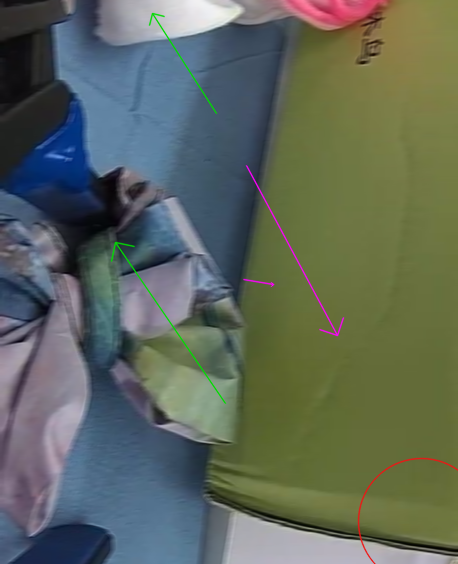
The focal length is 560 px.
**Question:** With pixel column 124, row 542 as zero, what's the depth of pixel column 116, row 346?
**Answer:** -1.5 inches.

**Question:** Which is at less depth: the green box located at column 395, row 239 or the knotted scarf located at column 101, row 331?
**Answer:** The knotted scarf.

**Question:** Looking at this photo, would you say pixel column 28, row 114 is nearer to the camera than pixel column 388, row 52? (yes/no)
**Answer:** Yes.

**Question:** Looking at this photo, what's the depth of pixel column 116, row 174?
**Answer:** 5.3 inches.

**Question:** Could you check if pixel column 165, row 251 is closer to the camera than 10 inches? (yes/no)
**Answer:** Yes.

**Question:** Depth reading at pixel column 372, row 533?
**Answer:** 4.6 inches.

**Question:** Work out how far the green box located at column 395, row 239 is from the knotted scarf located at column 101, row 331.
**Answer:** 3.1 inches.

